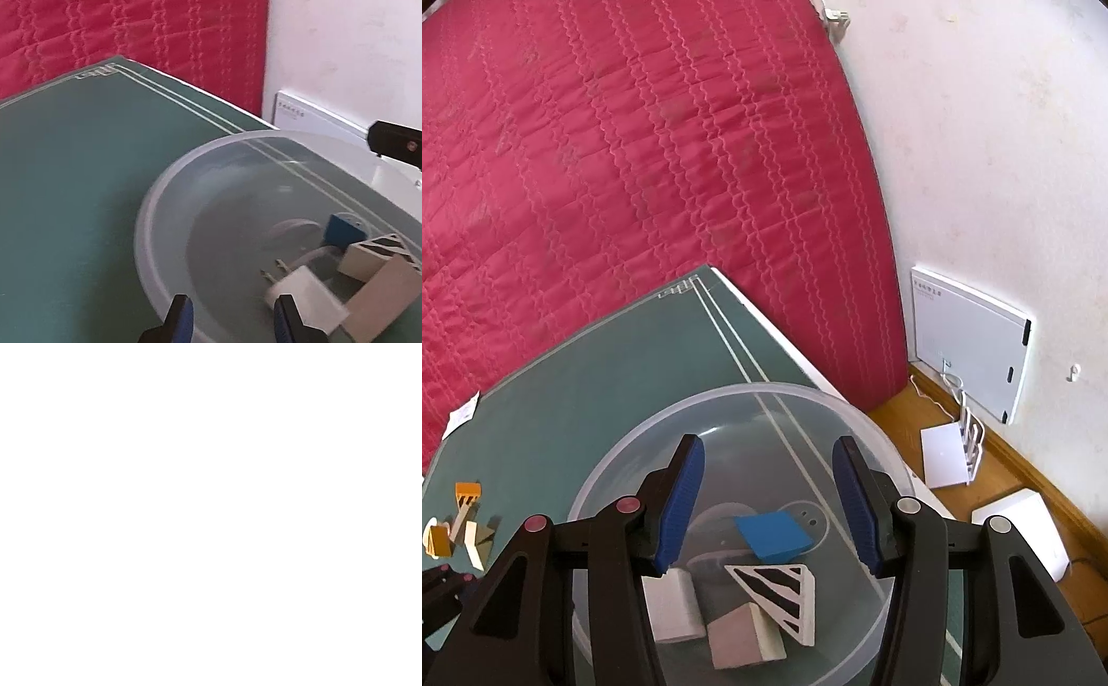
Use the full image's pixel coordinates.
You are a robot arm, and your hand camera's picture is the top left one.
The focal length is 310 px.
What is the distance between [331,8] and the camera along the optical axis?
726 millimetres

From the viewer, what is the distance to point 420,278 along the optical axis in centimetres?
14.3

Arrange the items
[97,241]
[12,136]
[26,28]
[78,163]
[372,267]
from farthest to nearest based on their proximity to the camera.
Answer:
[26,28]
[12,136]
[78,163]
[97,241]
[372,267]

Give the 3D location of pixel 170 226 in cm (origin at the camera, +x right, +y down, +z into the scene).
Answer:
(-2.8, 3.8, 20.9)

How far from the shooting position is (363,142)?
79.7 cm

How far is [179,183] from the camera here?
23.0 centimetres

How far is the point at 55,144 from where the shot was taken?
34.0 centimetres

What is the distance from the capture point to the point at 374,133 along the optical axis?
15.4 centimetres

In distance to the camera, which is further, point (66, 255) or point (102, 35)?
point (102, 35)

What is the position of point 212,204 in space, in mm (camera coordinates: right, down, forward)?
(2, 26, 246)

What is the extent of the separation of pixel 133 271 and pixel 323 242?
141 mm

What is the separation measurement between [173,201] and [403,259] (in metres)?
0.16

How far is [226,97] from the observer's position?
92.7 centimetres

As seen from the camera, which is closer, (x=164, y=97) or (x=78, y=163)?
(x=78, y=163)

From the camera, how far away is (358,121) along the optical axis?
31.75 inches

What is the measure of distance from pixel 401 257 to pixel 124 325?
17.6cm

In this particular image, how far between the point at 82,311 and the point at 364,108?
2.736ft
